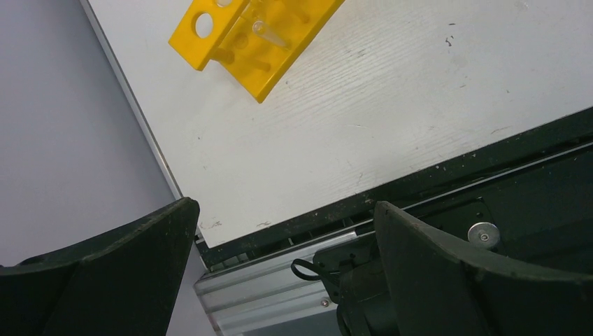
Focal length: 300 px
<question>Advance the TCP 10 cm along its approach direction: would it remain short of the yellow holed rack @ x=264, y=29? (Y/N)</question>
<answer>Y</answer>
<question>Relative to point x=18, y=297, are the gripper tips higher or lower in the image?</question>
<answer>Higher</answer>
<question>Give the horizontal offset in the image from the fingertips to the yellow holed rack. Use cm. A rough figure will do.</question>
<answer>Left 2 cm</answer>
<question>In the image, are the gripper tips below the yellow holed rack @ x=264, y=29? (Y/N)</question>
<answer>Y</answer>
